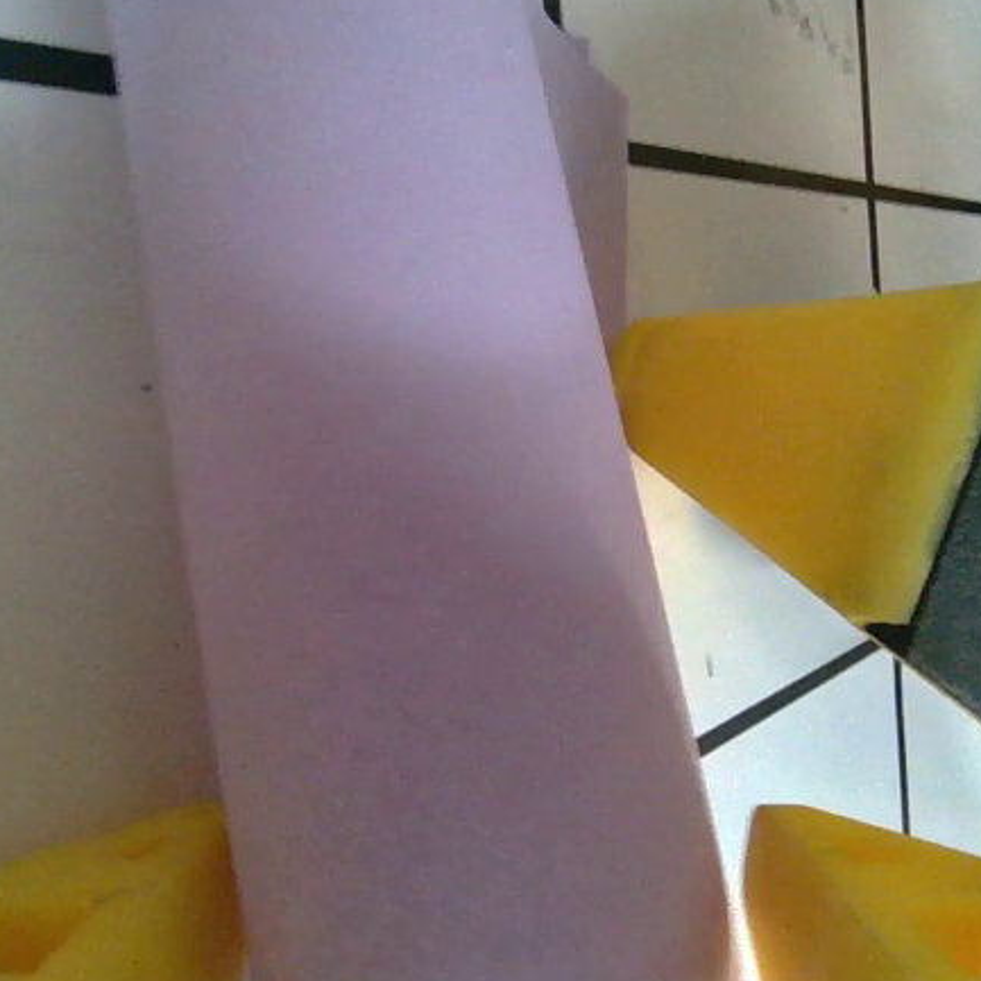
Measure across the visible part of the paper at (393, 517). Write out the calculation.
Real size ~ 4.1 cm
Opposite edges: (188, 545), (630, 486)
Apparent size = sqrt((630 - 188)**2 + (545 - 486)**2) = 446 px
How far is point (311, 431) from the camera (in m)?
0.074
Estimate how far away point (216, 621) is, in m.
0.076
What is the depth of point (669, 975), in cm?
7.9
